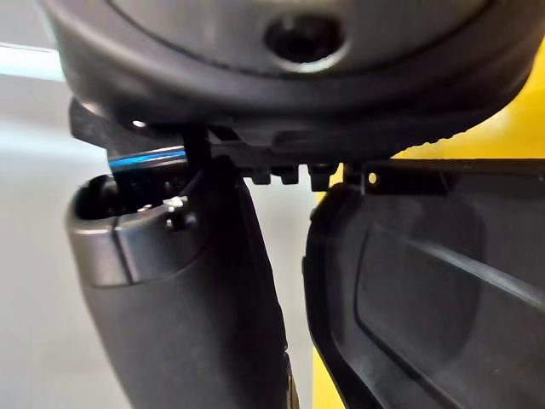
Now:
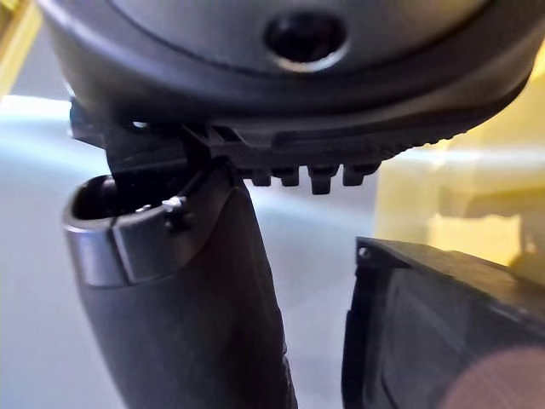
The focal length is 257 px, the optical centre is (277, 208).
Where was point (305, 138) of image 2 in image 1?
on the gripper
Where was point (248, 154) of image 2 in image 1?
on the gripper
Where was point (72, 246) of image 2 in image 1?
on the gripper
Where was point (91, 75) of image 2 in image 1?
on the gripper
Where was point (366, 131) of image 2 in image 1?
on the gripper
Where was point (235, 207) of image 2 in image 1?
on the gripper
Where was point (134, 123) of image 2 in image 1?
on the gripper
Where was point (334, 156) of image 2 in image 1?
on the gripper
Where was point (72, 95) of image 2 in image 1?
on the gripper
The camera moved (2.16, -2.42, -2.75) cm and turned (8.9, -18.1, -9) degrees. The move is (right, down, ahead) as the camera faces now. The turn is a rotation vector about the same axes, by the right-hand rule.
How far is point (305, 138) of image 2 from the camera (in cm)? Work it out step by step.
Match in image 1: it moves with the camera, so can't triangulate
Depth ~ 6.5 cm
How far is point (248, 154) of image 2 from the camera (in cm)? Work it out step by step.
Match in image 1: it moves with the camera, so can't triangulate
Depth ~ 7.6 cm
